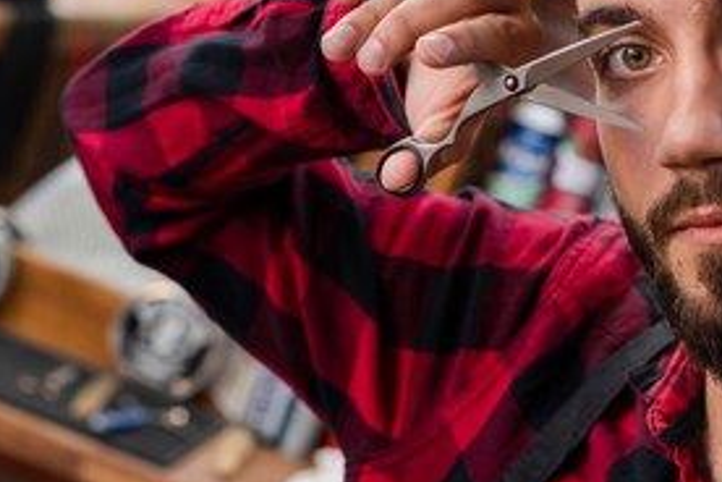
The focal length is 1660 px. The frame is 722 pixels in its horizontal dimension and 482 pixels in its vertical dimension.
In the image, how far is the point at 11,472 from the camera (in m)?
2.81

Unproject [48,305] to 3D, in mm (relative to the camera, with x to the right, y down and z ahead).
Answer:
(-542, 111, 2863)

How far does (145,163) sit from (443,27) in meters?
0.41

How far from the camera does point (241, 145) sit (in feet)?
5.03

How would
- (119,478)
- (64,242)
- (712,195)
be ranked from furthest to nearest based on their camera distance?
1. (64,242)
2. (119,478)
3. (712,195)

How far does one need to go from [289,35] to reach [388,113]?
145 millimetres

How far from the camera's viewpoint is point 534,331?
4.84ft

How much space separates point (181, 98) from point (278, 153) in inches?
4.9

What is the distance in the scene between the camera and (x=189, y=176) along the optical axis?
5.18 feet

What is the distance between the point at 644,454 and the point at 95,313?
1.65 metres

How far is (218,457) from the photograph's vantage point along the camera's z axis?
256 cm

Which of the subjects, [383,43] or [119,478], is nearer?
[383,43]

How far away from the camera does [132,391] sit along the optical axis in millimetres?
2724

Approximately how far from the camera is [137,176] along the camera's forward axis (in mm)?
1619

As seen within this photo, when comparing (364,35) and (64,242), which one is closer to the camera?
(364,35)

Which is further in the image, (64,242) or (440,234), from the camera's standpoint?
(64,242)

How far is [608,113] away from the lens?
4.10 feet

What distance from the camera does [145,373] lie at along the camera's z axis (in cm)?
274

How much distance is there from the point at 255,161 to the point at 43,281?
1408 mm

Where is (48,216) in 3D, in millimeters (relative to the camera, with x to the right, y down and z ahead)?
(-558, -44, 2950)

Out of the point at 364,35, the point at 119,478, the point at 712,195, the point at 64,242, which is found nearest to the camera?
the point at 712,195

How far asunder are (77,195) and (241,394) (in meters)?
0.50

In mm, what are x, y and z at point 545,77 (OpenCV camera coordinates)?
(143, -127, 1293)
